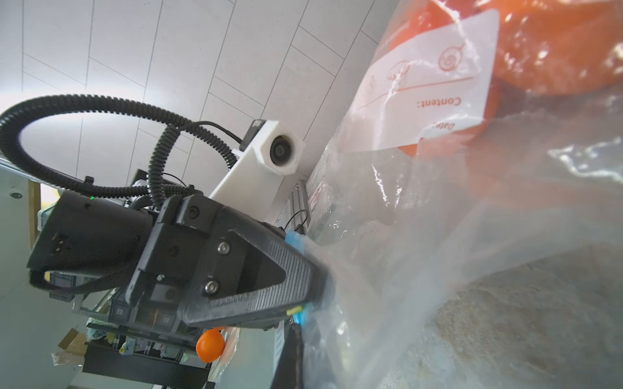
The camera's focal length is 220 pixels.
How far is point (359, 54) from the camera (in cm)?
51.5
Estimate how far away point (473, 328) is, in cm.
12.6
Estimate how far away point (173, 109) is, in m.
0.550
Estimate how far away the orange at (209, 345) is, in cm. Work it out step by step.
Real size: about 7.4 cm
Edges: (202, 335), (218, 357)
Size in pixels = sqrt((218 - 202)^2 + (357 - 335)^2) = 27 px
Distance from the camera = focal length * real size / size in pixels = 220 * 7.4 / 27 = 60.3 cm
